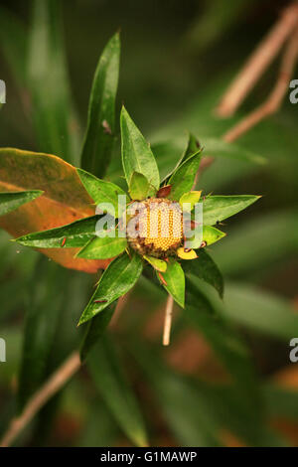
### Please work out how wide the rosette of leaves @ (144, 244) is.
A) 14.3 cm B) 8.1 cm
B

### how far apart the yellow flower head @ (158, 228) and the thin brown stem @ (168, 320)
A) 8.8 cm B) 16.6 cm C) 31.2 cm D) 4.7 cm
D

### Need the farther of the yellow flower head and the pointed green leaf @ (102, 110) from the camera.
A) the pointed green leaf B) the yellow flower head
A

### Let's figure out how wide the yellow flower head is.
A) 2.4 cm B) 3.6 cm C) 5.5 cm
A

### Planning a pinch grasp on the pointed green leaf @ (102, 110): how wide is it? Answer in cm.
1.3 cm

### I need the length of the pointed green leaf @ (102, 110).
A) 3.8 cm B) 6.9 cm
B

